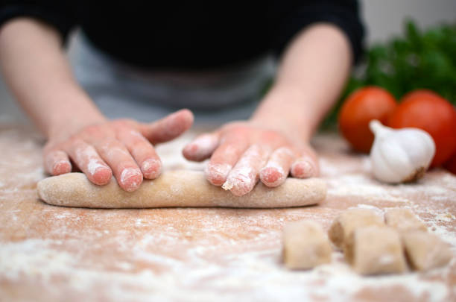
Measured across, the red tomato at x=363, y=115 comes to 80 millimetres.
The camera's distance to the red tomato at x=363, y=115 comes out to 716 millimetres.
